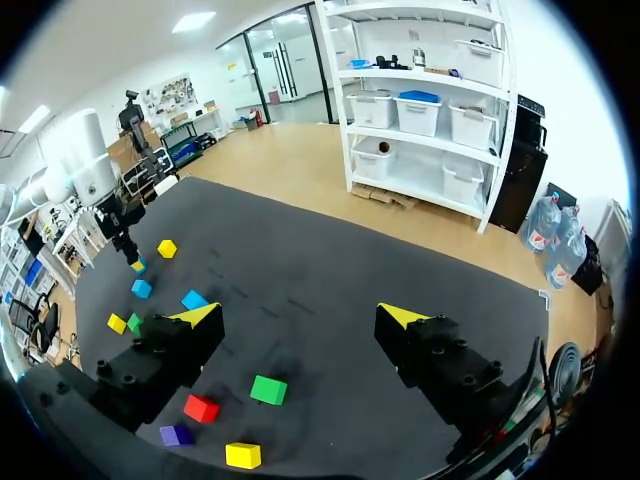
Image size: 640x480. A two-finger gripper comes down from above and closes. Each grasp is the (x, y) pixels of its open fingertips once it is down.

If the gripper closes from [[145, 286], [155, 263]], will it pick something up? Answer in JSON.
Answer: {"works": false, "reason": "finger_hits_object"}

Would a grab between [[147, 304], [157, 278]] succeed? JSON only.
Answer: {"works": false, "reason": "misses"}

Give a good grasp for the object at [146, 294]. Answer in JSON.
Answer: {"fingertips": [[139, 305], [147, 279]]}

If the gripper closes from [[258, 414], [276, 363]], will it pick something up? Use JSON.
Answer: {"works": true}

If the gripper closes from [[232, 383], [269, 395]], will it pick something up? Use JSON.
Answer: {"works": false, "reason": "finger_hits_object"}

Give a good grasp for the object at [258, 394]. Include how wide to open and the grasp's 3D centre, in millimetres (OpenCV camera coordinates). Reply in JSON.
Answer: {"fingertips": [[265, 417], [280, 364]], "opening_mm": 75, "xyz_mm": [-40, 188, 196]}

